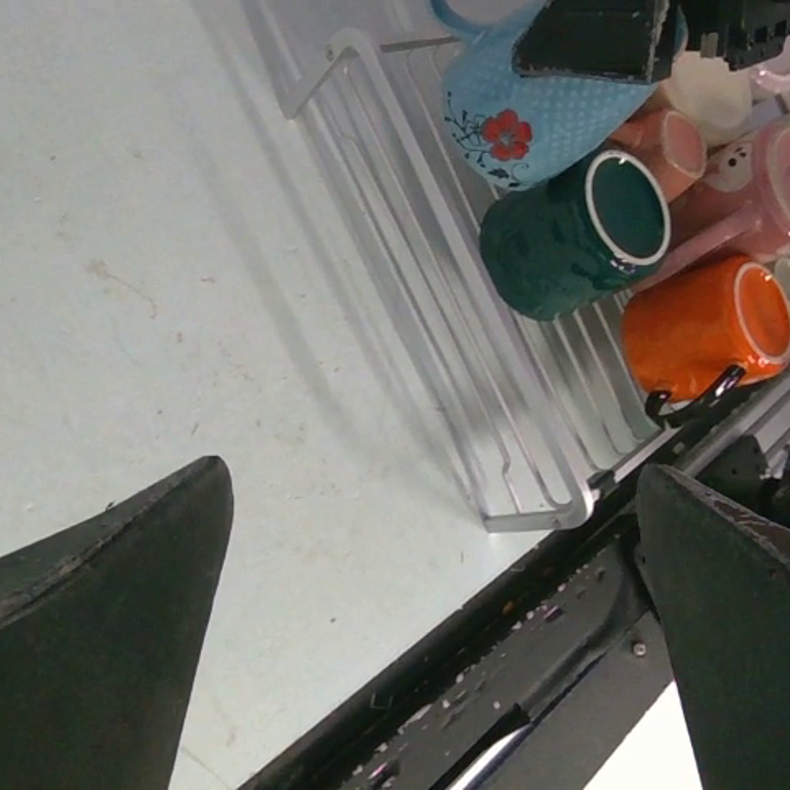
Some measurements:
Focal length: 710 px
**If the dark teal cup at (x=571, y=237) should be pushed toward the orange cup at (x=708, y=321), do the fingers go on its left or right side in the camera image?**
left

**If a vertical crop line were drawn between the dark teal cup at (x=571, y=237) and the pink mug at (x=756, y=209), which side, left or right, should you keep to retain the dark teal cup at (x=571, y=237)?**
left

**Dragging the pink mug to the left in the image: toward the centre or away from the centre?**
toward the centre

**Would pulling the orange cup at (x=708, y=321) to the left bring it closer to the centre of the photo?**
yes

